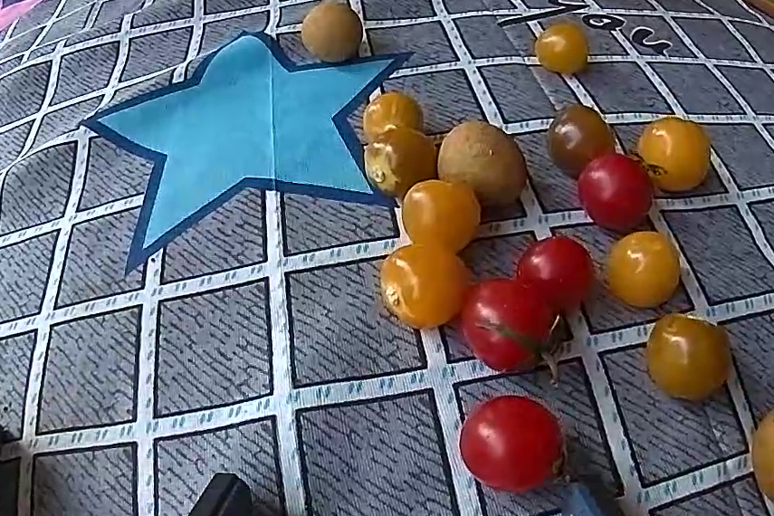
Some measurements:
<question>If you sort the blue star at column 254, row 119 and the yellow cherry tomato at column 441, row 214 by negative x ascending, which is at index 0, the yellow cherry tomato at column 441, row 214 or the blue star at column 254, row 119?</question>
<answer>The yellow cherry tomato</answer>
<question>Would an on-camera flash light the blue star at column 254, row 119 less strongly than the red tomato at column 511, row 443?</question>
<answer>Yes</answer>
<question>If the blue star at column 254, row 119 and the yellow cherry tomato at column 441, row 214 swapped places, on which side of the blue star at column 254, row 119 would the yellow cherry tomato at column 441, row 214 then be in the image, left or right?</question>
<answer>Left</answer>
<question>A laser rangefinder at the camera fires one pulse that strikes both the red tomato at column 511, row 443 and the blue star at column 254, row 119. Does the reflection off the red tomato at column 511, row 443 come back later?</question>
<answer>No</answer>
